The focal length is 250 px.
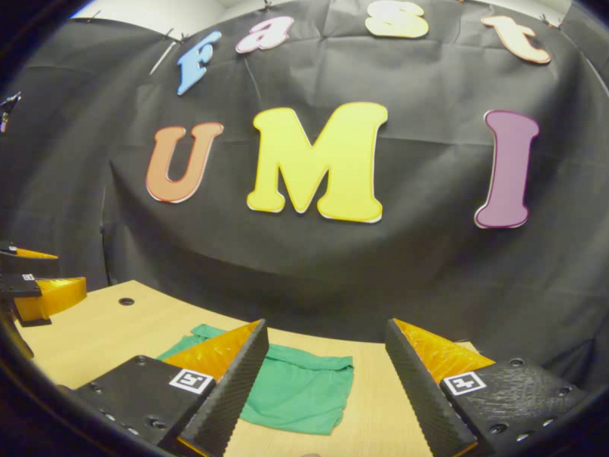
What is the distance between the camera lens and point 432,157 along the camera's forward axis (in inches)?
17.43

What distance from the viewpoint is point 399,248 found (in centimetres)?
50.2

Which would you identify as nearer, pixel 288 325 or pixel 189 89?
pixel 288 325

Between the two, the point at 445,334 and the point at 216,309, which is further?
the point at 216,309

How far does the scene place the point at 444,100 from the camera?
0.42 metres

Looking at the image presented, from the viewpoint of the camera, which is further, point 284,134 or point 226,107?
point 226,107

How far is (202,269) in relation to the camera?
69.4cm

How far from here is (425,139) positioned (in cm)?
44.6

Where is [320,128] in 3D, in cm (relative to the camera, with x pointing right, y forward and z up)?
(3.4, 54.5, 27.8)

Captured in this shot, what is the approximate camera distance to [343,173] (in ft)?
1.73

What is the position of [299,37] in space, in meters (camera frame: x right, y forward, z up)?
(-0.043, 0.550, 0.702)

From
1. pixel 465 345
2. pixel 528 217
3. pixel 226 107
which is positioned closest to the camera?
pixel 528 217

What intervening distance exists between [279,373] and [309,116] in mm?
679

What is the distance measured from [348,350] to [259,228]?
42.1 cm

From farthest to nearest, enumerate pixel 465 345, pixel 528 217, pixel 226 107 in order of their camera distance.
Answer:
1. pixel 226 107
2. pixel 465 345
3. pixel 528 217

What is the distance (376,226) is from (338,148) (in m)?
0.22

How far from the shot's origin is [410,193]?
47.2 centimetres

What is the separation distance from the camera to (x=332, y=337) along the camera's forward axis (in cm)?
61.6

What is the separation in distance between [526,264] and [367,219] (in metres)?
0.42

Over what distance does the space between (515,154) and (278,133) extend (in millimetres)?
584

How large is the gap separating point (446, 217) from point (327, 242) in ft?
0.90

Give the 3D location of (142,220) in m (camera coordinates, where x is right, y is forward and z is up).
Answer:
(-0.605, 0.748, 0.026)

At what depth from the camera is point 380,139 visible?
48.8 cm
